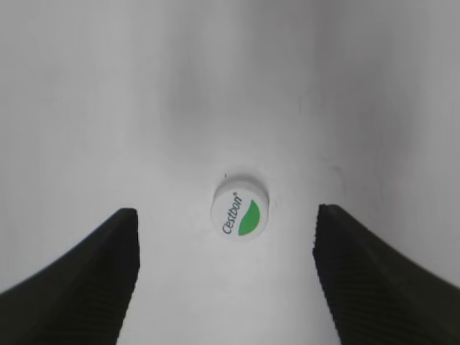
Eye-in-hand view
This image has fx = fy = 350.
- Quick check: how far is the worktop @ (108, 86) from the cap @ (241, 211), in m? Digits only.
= 0.10
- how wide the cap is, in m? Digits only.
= 0.03
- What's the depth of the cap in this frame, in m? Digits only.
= 0.19
